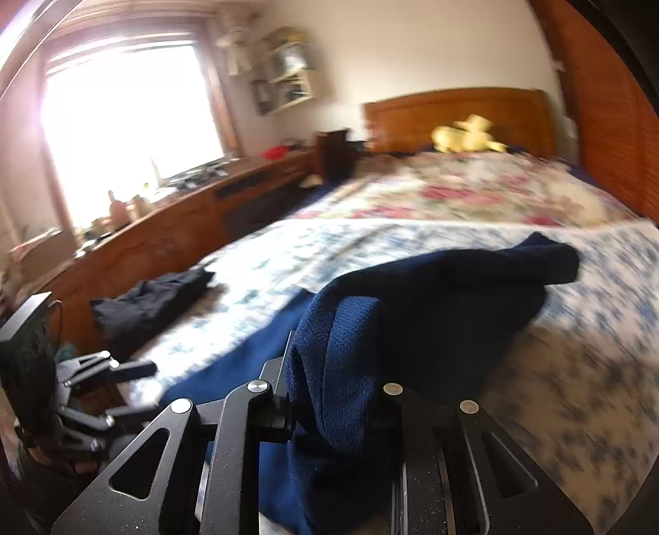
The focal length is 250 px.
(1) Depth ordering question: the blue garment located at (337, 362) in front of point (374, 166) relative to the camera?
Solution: yep
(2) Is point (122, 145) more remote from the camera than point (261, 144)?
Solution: nope
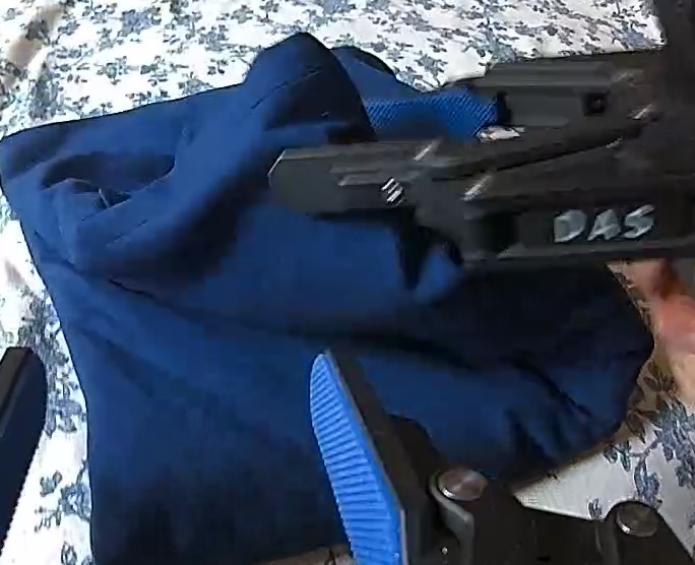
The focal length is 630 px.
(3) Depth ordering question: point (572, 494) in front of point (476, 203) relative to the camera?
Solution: nope
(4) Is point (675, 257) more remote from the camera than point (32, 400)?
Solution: yep
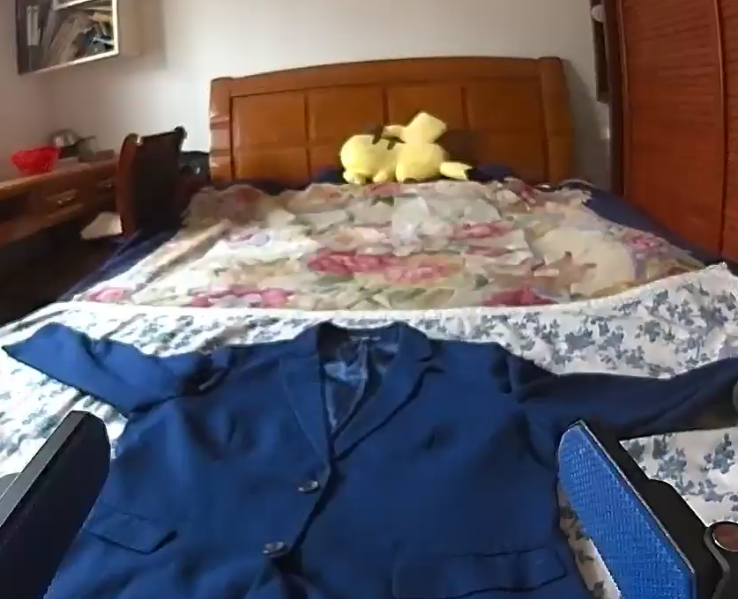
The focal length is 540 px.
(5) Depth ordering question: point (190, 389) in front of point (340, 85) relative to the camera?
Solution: yep
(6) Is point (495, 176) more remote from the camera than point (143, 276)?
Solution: yep
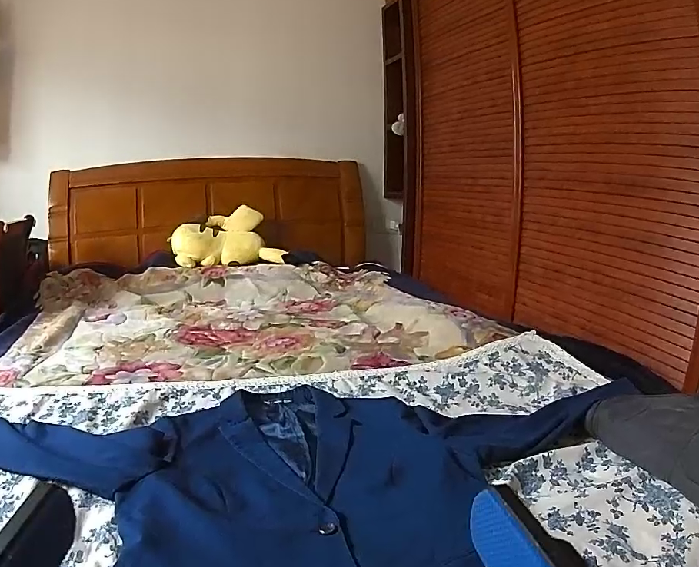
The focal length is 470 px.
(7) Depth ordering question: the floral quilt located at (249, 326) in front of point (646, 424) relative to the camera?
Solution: nope
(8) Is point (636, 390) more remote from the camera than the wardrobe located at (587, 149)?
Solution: nope
